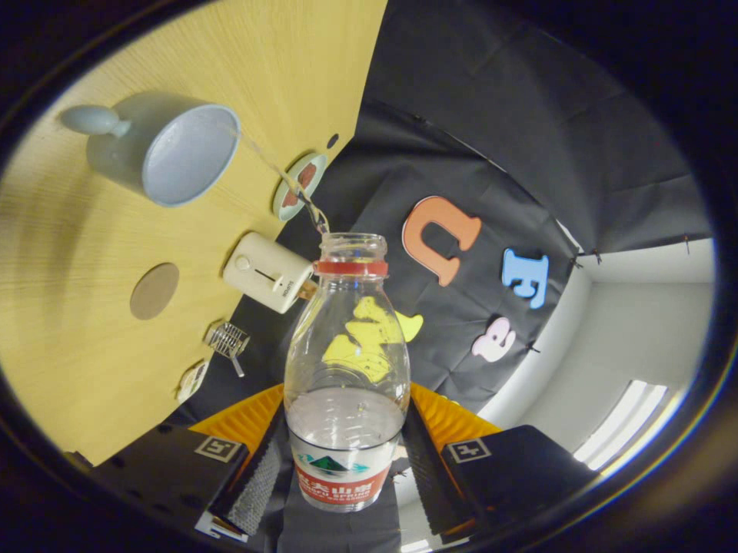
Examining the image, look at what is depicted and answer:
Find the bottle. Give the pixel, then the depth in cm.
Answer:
[345,369], 9.3 cm

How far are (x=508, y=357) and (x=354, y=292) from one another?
4.344 ft

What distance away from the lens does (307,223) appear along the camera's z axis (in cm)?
77.3

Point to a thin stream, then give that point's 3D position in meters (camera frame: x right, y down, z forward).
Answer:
(274, 166), at (-0.162, -0.227, 0.386)

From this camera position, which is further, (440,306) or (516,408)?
(516,408)

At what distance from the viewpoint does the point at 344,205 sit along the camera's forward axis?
798 millimetres

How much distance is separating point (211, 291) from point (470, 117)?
98.4 cm

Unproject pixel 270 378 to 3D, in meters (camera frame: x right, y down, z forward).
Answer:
(-0.363, 0.435, 0.816)

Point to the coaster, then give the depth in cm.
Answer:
[154,292], 24.9 cm

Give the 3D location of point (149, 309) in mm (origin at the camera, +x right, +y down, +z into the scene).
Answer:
(-305, 50, 251)

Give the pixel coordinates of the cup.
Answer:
(171, 150)

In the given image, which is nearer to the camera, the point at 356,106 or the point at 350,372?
the point at 350,372

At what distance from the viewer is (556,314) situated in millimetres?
1217

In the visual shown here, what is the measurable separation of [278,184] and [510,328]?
117.5 cm

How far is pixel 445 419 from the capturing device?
90mm

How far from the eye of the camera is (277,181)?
0.450 m

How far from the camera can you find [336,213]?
2.611ft

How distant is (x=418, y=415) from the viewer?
3.78 inches

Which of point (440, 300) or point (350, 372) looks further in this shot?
point (440, 300)

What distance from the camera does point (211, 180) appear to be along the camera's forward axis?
0.444 ft

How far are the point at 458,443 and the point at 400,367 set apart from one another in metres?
0.046
